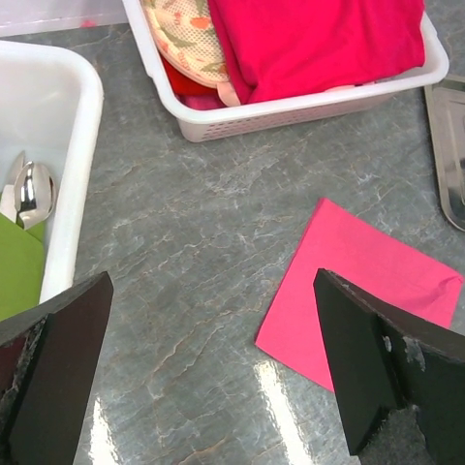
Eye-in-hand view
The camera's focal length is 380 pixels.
Sideways move to line up with the pink sheet at 300,47, please. (in cm) Digits only. Count right as positive. Answer: 8.9
Sideways move to line up with the pink paper napkin at 339,242, please. (in cm) Digits only. Count right as positive. Answer: 14.9
Compute the depth of the pink paper napkin at 339,242 in camera coordinates. (in cm) Digits only. Answer: 45.3
How far in front of the end effector tip, along its axis, is the pink sheet at 300,47, in cm? Digits only. Answer: 31.5
